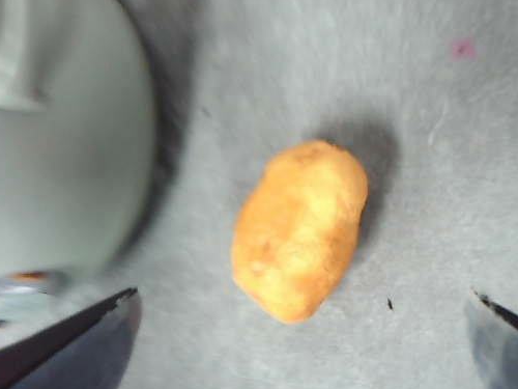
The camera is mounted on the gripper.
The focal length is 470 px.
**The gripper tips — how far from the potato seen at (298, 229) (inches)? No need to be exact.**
3

